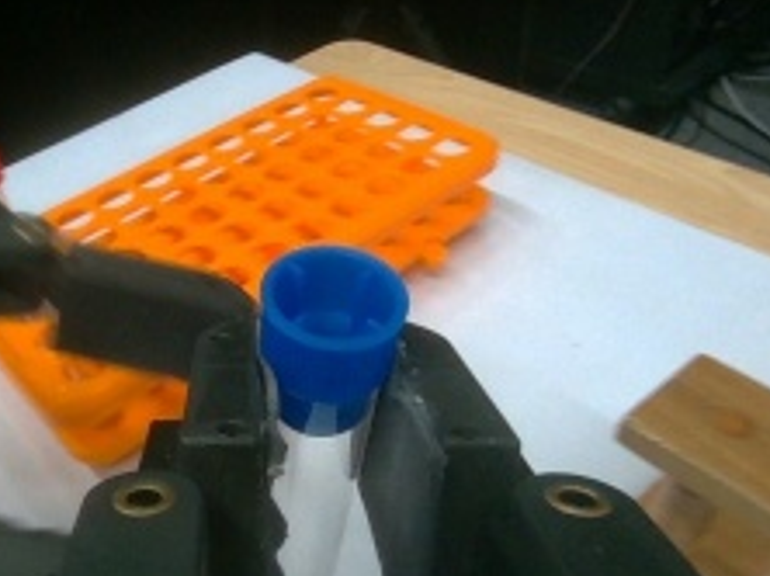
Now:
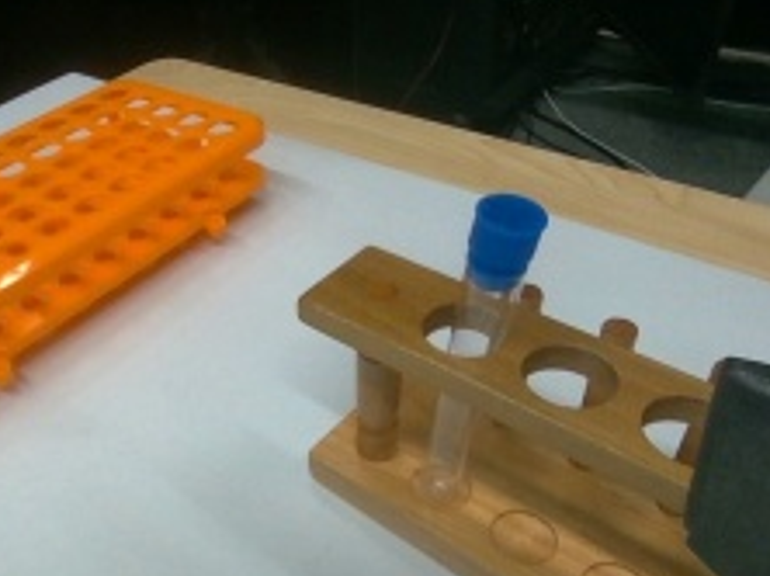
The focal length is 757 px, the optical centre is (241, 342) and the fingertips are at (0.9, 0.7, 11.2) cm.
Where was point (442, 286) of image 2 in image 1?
out of view
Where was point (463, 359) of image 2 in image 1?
out of view
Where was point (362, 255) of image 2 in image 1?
[694, 366]
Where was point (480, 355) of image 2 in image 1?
out of view
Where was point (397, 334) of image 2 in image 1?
[767, 493]
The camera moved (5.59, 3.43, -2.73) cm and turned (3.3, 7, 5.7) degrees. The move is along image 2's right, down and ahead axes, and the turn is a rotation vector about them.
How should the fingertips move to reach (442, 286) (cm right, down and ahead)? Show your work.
In image 1: out of view, so can't triangulate
Depth ≈ 21.7 cm
Right of the camera = (x - centre x) * depth / focal length = (442 - 241) * 21.7 / 757 = 5.8 cm
Down from the camera = (y - centre y) * depth / focal length = (286 - 342) * 21.7 / 757 = -1.6 cm
From the fingertips = (right, down, depth) - fingertips = (5.8, -1.6, 21.7) - (0.9, 0.7, 11.2) = (4.9, -2.3, 10.5) cm
Would closing now pinch that exact spot? no
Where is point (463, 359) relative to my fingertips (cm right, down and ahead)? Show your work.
In image 1: out of view, so can't triangulate
Depth ≈ 19.4 cm
Right of the camera = (x - centre x) * depth / focal length = (463 - 241) * 19.4 / 757 = 5.7 cm
Down from the camera = (y - centre y) * depth / focal length = (359 - 342) * 19.4 / 757 = 0.4 cm
From the fingertips = (right, down, depth) - fingertips = (5.7, 0.4, 19.4) - (0.9, 0.7, 11.2) = (4.8, -0.3, 8.2) cm
Would closing now pinch that exact spot? no
